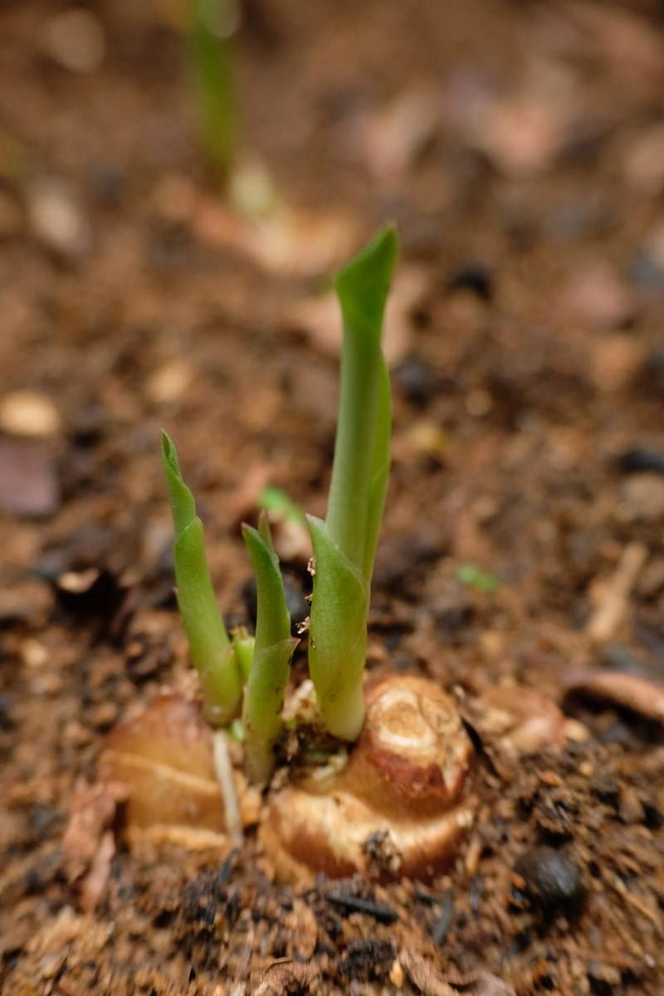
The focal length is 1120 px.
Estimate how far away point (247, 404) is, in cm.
26.1
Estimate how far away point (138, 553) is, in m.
0.22
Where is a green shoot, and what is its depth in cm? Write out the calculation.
Position in the image: (351, 494)
Endpoints: (335, 733), (388, 227)
Size in pixels = √((388 - 335)² + (733 - 227)²) = 509 px
Actual size ≈ 7.3 cm
Depth = focal length × actual size / size in pixels = 1120 × 7.3 / 509 = 16.1 cm
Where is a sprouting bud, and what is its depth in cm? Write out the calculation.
Position in the image: (381, 793)
Endpoints: (288, 878), (459, 719)
Size in pixels = √((459 - 288)² + (878 - 719)²) = 233 px
Actual size ≈ 3.6 cm
Depth = focal length × actual size / size in pixels = 1120 × 3.6 / 233 = 17.3 cm
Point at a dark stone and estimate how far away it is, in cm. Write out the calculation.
Position in the image: (552, 878)
Endpoints: (524, 852), (579, 906)
Size in pixels = √((579 - 524)² + (906 - 852)²) = 77 px
Actual size ≈ 1.2 cm
Depth = focal length × actual size / size in pixels = 1120 × 1.2 / 77 = 17.5 cm
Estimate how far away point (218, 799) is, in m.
0.18
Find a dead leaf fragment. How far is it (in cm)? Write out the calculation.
Position in the image: (90, 838)
Endpoints: (84, 908), (96, 785)
Size in pixels = √((96 - 84)² + (908 - 785)²) = 124 px
Actual size ≈ 2.0 cm
Depth = focal length × actual size / size in pixels = 1120 × 2.0 / 124 = 18.1 cm
